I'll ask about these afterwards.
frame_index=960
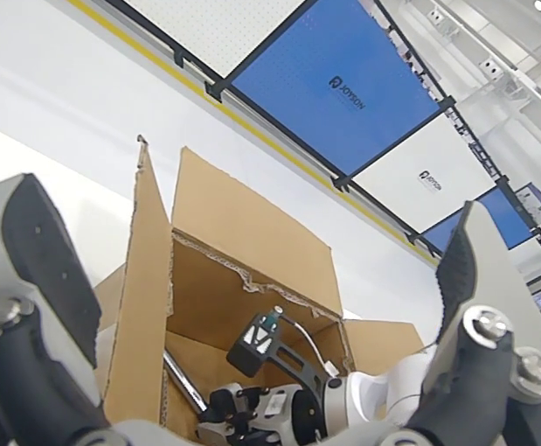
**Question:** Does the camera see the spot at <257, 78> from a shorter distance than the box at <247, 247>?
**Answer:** No.

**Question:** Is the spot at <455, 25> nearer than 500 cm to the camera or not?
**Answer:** No.

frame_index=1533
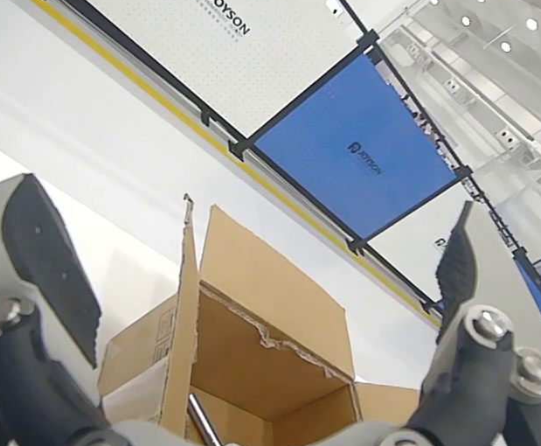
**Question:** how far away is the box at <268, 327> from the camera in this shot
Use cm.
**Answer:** ~53 cm.

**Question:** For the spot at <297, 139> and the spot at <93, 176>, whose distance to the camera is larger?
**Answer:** The spot at <297, 139>.

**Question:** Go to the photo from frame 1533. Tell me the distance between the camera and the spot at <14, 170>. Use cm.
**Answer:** ~53 cm.

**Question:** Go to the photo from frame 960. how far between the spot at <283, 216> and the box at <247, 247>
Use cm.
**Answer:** ~11 cm.

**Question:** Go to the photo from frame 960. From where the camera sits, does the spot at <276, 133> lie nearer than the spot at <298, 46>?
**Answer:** No.

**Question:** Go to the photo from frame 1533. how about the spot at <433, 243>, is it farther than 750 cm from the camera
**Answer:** No.

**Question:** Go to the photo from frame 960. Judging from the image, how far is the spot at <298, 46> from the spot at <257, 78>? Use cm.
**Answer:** ~34 cm.

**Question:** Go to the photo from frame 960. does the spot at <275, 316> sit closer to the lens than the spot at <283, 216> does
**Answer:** Yes.

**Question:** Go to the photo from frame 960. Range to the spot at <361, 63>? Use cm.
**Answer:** ~274 cm.

